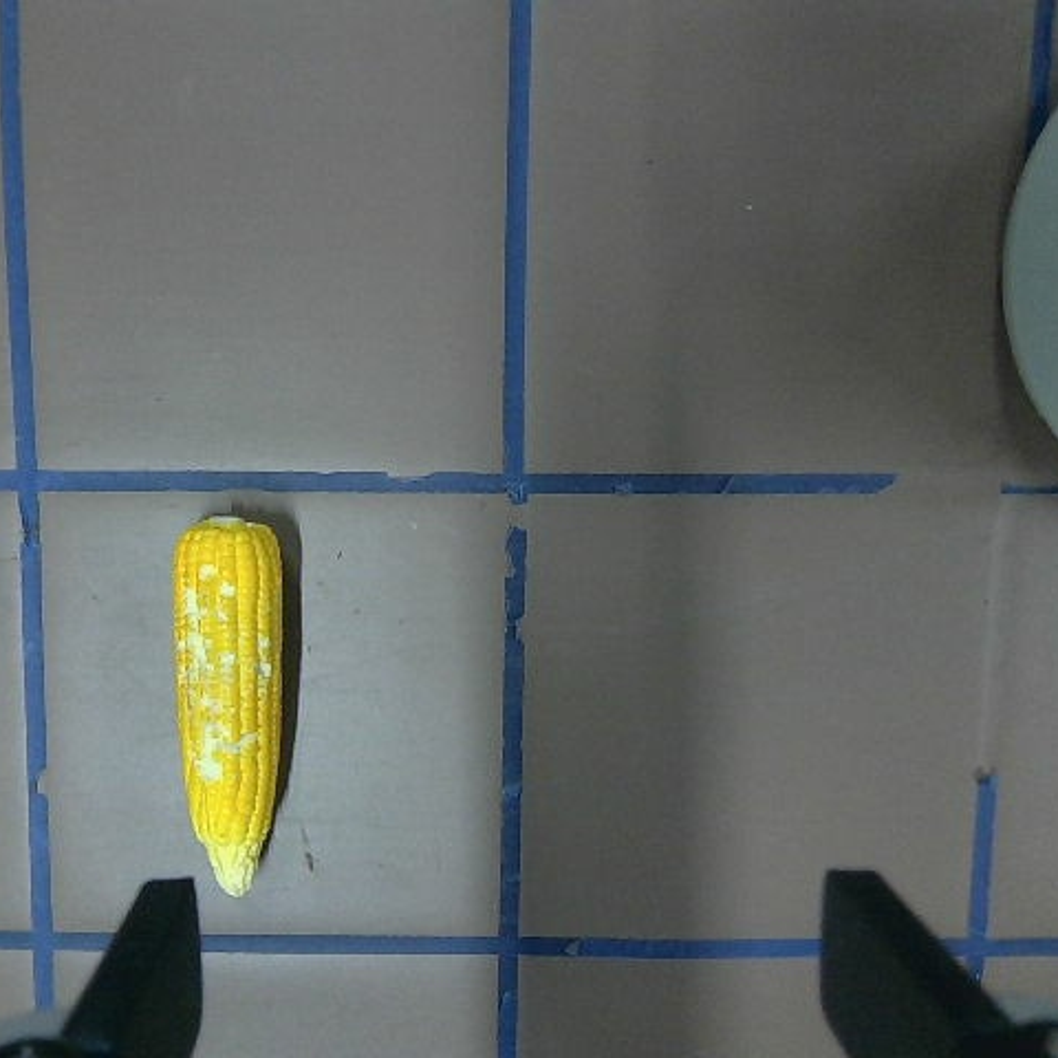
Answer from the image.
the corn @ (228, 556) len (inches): 7.3
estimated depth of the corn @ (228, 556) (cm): 46.3
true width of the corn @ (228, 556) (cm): 4.6
